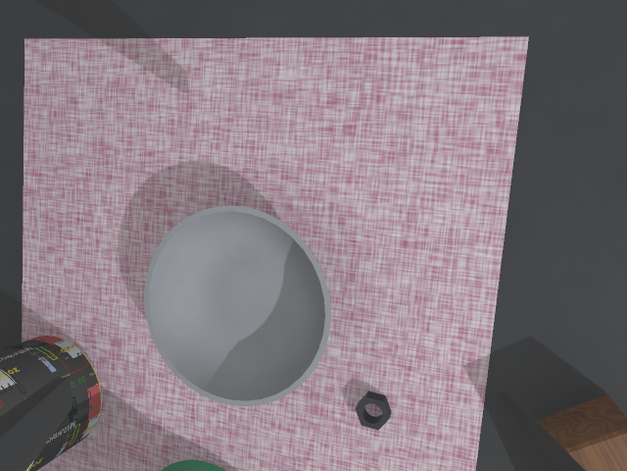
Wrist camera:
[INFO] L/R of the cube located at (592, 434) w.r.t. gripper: right
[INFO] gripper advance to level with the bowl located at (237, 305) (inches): 6
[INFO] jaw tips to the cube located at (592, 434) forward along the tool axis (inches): 3
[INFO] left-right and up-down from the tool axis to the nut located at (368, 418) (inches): right by 1, down by 4
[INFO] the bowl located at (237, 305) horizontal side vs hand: left
